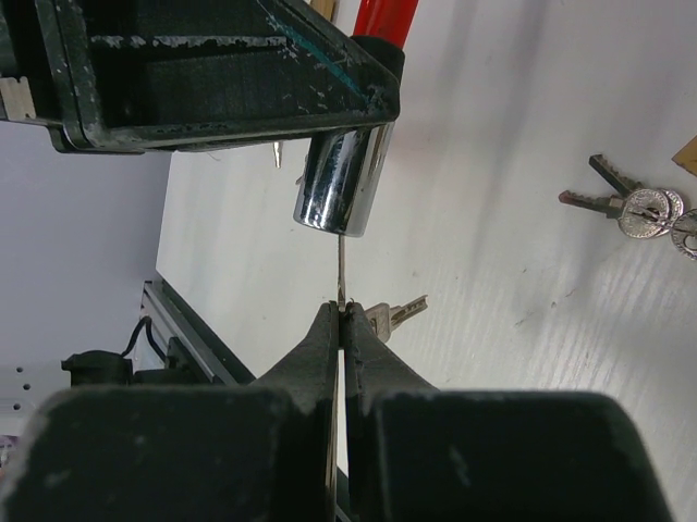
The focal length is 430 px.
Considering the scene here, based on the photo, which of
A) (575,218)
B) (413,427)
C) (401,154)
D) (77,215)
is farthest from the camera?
(77,215)

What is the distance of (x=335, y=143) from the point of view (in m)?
0.128

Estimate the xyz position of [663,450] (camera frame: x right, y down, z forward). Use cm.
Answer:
(11.6, 6.9, 15.4)

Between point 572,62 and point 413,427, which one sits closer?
point 413,427

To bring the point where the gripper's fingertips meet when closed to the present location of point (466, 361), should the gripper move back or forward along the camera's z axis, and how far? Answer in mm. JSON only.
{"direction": "forward", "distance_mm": 74}

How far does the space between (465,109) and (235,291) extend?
312mm

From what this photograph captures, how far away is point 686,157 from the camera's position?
0.143m

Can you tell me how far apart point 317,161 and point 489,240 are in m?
0.120

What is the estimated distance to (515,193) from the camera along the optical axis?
0.208m

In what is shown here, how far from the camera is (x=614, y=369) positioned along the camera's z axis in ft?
0.552

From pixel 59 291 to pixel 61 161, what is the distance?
0.211 metres

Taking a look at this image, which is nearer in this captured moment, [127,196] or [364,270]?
[364,270]

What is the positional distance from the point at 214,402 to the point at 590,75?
21.0cm

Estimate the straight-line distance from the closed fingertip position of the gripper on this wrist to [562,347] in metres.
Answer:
0.104

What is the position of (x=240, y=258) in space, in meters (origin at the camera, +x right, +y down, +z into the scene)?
(-0.115, -0.004, 0.454)

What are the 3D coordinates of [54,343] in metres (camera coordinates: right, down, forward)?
(-0.493, 0.136, 0.707)

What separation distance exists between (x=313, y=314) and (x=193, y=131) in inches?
9.45

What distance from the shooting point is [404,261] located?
0.864 ft

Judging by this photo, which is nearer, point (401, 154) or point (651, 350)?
point (651, 350)

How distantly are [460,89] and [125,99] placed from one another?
186 mm

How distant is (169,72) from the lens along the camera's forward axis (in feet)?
0.360

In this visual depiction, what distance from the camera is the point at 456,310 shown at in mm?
230

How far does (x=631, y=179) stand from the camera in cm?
16.8

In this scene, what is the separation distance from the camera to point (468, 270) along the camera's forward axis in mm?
226

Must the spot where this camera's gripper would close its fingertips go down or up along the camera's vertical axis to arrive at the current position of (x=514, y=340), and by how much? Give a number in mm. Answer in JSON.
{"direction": "down", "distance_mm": 21}

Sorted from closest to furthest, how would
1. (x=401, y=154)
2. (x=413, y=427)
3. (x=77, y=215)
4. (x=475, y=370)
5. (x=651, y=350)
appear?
(x=413, y=427) < (x=651, y=350) < (x=475, y=370) < (x=401, y=154) < (x=77, y=215)

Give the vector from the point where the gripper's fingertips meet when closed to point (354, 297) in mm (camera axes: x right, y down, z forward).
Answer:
(6, 8, 150)
